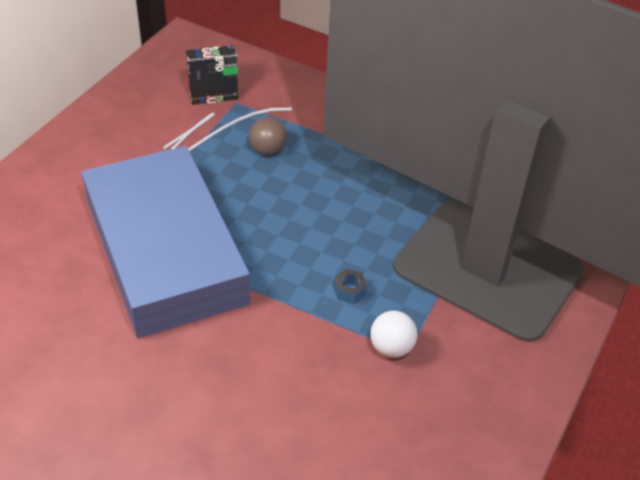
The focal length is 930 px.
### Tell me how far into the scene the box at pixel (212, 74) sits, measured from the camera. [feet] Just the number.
4.7

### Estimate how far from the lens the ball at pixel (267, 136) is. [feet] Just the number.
4.4

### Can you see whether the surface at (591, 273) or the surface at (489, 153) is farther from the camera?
surface at (591, 273)

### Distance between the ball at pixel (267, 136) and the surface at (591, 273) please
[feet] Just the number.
1.6

